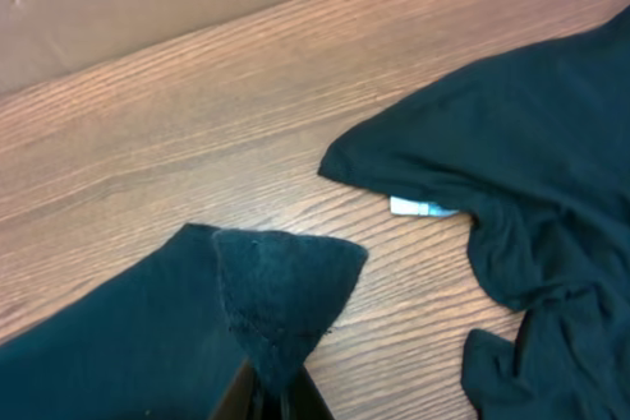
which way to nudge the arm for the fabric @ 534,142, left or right The answer is right.
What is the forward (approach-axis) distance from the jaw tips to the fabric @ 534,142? Close to 31.8 cm.
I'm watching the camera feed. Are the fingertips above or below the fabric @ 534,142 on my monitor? In the frame, the fingertips are below the fabric @ 534,142.
